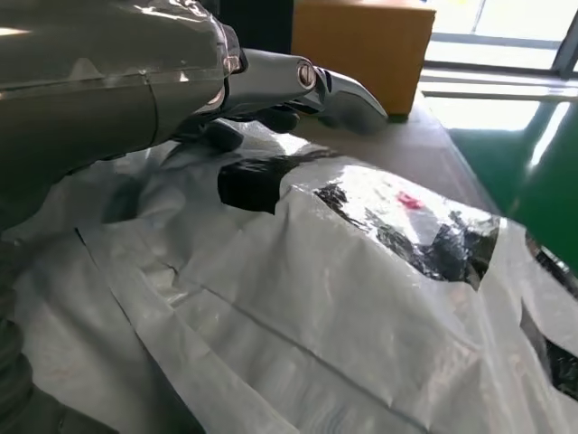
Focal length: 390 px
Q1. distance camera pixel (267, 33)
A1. Its depth is about 28.9 cm.

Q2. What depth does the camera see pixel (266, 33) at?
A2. I'd say 28.9 cm.

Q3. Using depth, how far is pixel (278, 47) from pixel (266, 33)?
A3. Somewhere around 1.3 cm.

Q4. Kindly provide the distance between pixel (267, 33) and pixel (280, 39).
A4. 1.0 cm

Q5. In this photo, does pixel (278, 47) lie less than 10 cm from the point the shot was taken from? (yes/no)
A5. no

